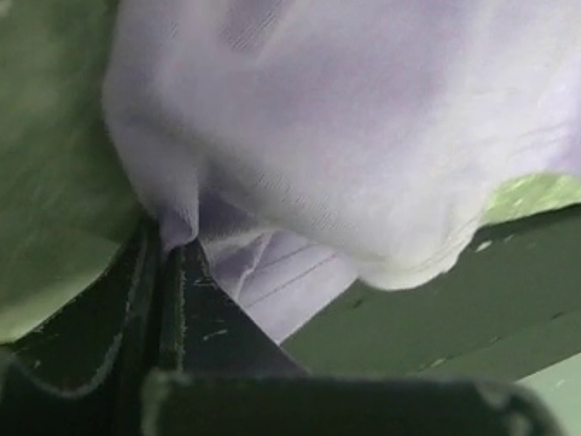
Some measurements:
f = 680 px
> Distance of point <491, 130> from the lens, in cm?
20.1 centimetres
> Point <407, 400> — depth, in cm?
3.5 centimetres
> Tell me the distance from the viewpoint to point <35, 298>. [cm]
14.3 centimetres
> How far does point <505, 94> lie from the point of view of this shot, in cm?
19.2 centimetres
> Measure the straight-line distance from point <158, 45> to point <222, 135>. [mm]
25 millimetres
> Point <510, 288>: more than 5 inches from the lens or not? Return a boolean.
true
